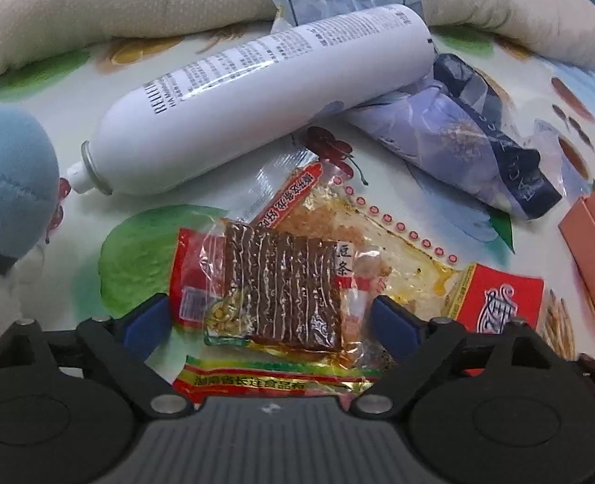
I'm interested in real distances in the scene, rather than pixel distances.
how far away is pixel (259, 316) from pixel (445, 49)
374 mm
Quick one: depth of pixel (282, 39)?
165 mm
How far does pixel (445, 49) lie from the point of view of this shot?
336 mm
